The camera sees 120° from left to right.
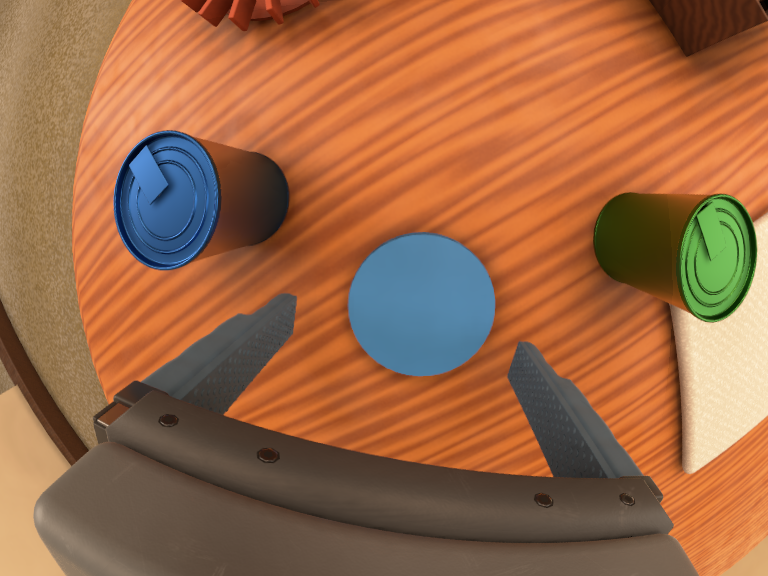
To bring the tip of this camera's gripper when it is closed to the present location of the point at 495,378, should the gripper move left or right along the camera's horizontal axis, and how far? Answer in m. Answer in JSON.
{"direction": "right", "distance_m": 0.063}

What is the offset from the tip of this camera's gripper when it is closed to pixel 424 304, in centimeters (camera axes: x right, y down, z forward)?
(1.2, -1.9, 1.1)

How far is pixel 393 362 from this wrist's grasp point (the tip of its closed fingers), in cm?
2.8

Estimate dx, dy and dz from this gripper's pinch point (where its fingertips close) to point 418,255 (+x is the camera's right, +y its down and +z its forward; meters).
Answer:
(0.008, -0.047, 0.005)

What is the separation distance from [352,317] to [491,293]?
0.085 m

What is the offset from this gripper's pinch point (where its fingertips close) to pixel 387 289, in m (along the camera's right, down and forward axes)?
(-0.010, -0.028, 0.011)

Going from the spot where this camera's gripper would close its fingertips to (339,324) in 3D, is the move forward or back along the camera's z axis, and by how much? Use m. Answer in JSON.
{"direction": "forward", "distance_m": 0.030}

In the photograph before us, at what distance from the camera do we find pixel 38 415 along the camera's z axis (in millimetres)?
1199

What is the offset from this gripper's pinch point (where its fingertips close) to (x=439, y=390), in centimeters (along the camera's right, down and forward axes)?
(2.6, 4.1, 3.5)

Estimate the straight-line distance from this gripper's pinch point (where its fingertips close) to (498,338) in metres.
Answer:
0.067

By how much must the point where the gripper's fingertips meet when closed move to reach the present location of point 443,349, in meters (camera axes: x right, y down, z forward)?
(0.025, 0.009, 0.016)

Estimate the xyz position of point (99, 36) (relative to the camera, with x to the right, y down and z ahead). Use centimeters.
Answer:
(-111.9, -98.9, 89.0)

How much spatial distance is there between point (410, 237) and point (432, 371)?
85 millimetres

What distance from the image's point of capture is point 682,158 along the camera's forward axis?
0.620 feet

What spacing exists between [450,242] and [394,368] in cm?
8.5

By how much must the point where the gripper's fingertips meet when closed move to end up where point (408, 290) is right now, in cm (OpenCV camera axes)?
(0.2, -2.7, 1.0)

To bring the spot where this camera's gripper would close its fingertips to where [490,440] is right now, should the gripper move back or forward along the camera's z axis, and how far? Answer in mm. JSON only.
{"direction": "forward", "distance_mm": 42}

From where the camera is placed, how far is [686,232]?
0.391ft

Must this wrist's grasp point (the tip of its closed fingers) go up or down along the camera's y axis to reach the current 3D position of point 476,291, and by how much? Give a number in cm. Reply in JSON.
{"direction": "up", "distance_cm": 2.7}

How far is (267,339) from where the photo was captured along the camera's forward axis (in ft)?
0.533
